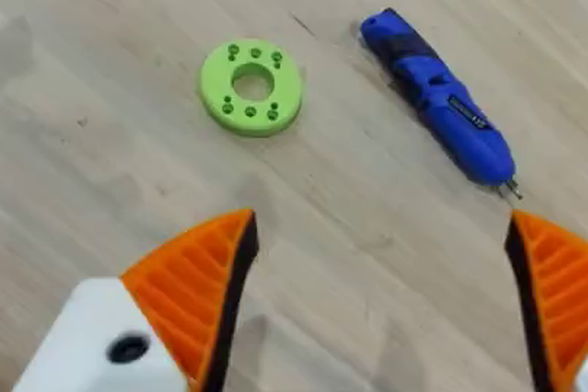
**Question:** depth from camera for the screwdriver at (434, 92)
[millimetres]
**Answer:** Close to 493 mm.

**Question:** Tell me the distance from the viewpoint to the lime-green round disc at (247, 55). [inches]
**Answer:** Around 18.7 in.

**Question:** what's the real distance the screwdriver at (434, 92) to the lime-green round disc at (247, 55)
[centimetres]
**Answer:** I get 17.3 cm.

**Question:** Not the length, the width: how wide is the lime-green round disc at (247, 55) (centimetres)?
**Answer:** Somewhere near 8.7 cm.

